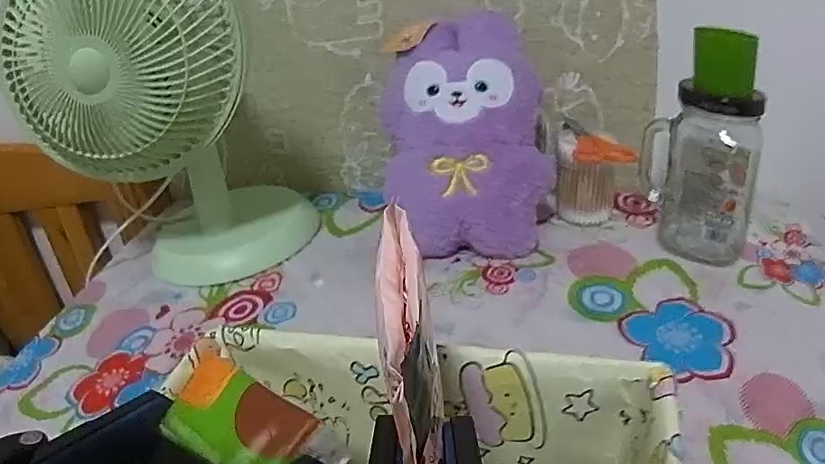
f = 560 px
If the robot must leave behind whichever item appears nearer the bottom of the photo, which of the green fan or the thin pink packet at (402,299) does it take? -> the green fan
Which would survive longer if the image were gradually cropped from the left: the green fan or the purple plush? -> the purple plush
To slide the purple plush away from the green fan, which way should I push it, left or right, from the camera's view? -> right
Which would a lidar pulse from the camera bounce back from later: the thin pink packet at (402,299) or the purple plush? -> the purple plush
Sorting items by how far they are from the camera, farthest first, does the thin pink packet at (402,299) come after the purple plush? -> yes
